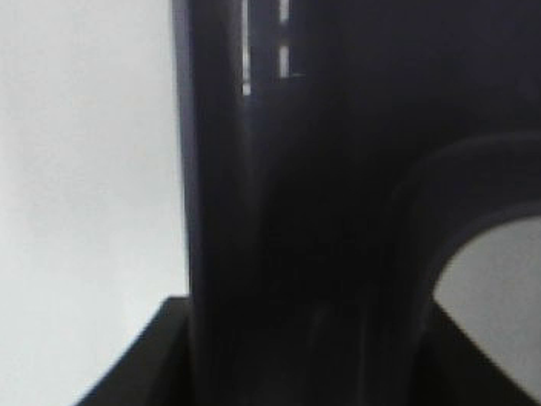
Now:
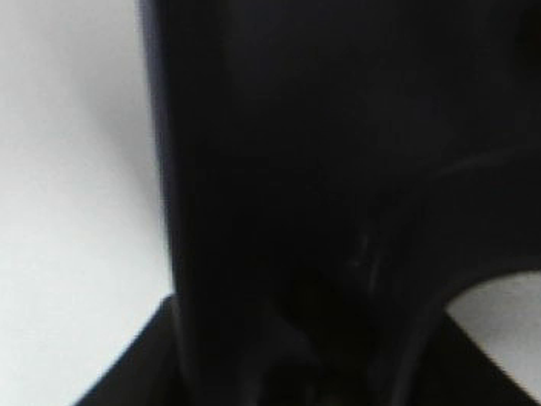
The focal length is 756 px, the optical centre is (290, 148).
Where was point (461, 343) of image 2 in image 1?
on the gripper
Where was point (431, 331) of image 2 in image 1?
on the gripper
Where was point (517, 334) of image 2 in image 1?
out of view
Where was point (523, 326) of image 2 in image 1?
out of view
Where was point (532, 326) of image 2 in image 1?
out of view
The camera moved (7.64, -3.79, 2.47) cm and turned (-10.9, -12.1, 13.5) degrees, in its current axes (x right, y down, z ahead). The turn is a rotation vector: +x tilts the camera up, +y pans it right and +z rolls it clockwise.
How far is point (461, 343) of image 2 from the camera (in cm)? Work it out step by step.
Match in image 1: it moves with the camera, so can't triangulate
Depth ≈ 9.7 cm
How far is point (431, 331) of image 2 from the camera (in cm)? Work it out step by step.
Match in image 1: it moves with the camera, so can't triangulate
Depth ≈ 10.2 cm
